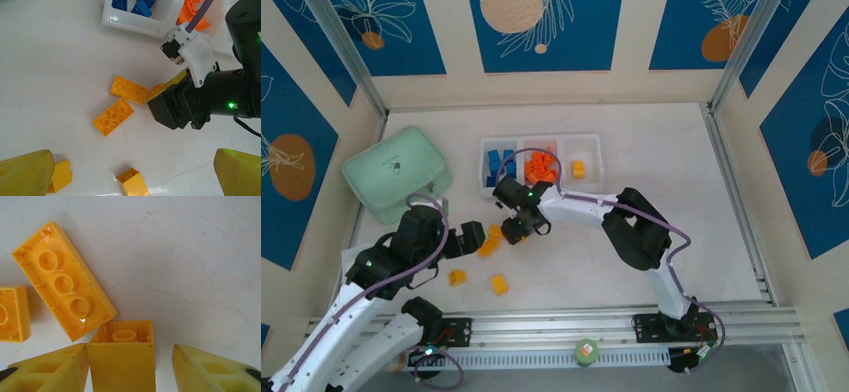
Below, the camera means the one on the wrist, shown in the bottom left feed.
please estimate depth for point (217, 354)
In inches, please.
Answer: 4.0 in
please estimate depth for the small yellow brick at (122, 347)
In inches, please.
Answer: 2.9 in
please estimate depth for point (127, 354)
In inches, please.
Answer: 2.9 in
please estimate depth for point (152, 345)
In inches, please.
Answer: 2.9 in
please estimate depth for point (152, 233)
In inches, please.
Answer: 3.7 in
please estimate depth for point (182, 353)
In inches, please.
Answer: 3.1 in
